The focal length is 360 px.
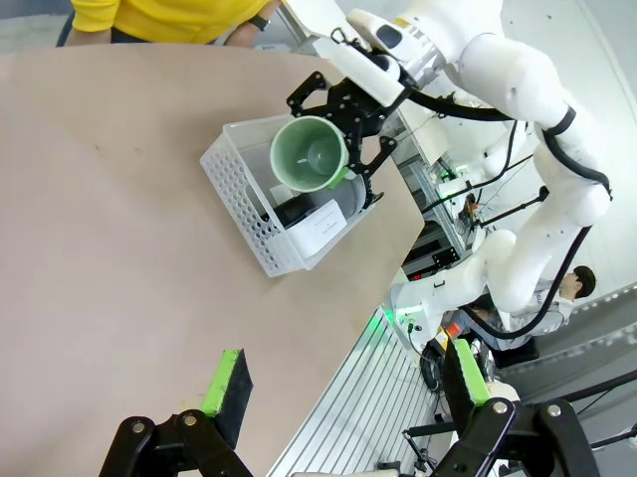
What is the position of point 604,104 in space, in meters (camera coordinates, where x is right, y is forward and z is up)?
(2.000, 1.809, 0.973)

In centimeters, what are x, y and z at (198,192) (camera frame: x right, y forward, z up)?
(-15.7, 45.3, 6.8)

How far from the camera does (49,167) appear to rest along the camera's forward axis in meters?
0.296

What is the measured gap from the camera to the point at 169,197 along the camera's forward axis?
0.413 metres

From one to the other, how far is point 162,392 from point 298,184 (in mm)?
284

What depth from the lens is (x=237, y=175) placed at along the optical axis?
1.460ft

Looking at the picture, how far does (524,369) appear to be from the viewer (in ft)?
7.393

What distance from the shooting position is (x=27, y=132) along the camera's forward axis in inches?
11.06

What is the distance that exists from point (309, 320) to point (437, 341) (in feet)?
2.269

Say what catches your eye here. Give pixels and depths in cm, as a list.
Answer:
- basket (240,190): 45.4 cm

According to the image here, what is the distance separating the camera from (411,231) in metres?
0.970

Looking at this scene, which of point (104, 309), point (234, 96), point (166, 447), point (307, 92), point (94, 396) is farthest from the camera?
point (234, 96)

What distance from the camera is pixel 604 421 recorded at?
1457 millimetres

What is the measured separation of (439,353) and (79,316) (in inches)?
42.31

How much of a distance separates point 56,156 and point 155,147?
13.8 centimetres

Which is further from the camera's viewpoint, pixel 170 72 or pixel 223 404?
pixel 170 72

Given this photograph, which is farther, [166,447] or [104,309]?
[104,309]

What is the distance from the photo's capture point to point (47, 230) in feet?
0.918
